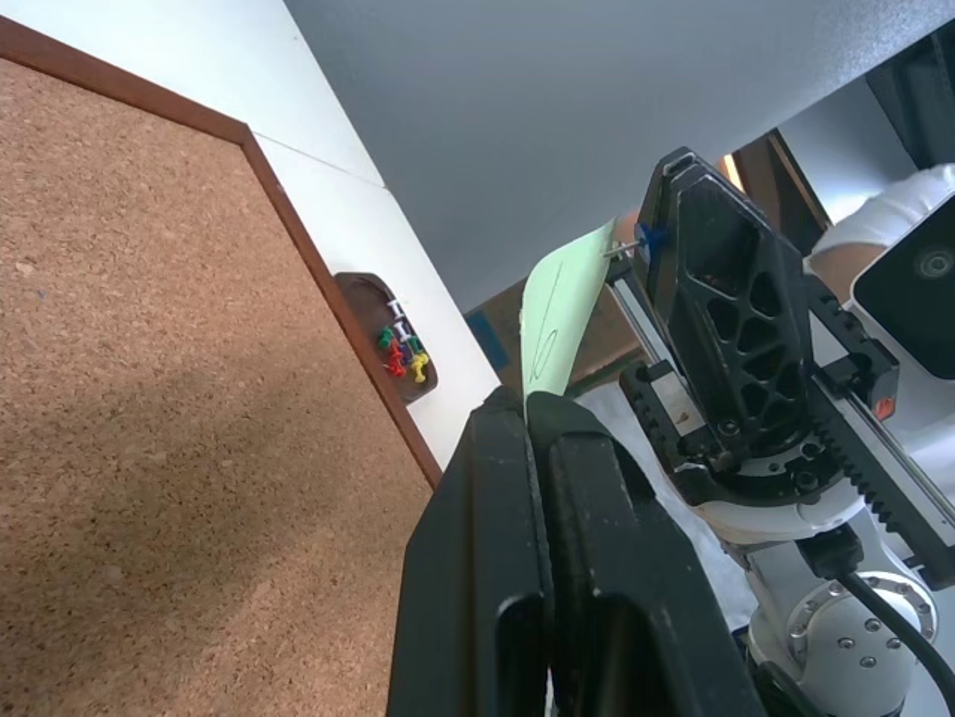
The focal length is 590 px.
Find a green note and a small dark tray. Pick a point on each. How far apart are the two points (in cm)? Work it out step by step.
Green note: pixel (561, 290), depth ~ 13.2 cm
Small dark tray: pixel (366, 292), depth ~ 38.1 cm
Offset in the image plane ~ 9.5 cm
Depth offset = 38.1 - 13.2 = 24.9 cm
Distance = sqrt(offset in the image plane**2 + depth offset**2) = sqrt(9.5**2 + 24.9**2) = 26.7 cm
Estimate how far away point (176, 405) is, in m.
0.181
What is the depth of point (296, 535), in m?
0.200
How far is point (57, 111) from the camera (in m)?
0.199
